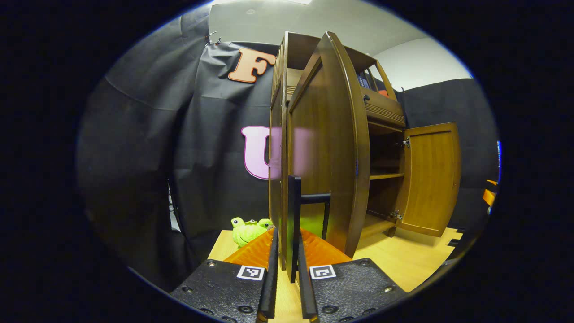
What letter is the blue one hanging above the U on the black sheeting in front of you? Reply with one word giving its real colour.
Orange

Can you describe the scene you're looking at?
A brown wooden cabinet with open doors stands on a light yellowish surface, with black sheeting hanging behind it. Large decorative letters hang on the sheeting, and a light green object sits low down beside the cabinet. Your gripper, with black and orange parts and square markers, is at the bottom of the view.

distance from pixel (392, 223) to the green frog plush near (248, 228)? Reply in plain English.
Roughly 65.4 cm in a straight line.

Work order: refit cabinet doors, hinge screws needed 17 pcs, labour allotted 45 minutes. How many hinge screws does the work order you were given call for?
17 pcs

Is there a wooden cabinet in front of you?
Yes, a brown wooden cabinet stands in front of you.

